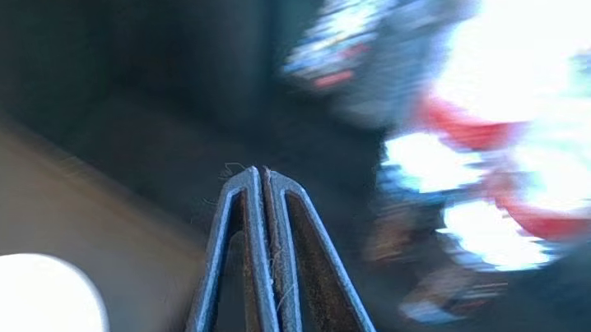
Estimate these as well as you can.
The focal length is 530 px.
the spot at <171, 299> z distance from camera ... 36.4 centimeters
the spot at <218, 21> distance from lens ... 52.9 centimeters
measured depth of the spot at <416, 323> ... 37.6 centimeters
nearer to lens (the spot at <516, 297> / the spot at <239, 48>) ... the spot at <516, 297>
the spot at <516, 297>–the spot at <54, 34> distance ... 46.9 centimeters
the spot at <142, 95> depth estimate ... 47.5 centimeters
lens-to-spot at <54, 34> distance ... 51.1 centimeters
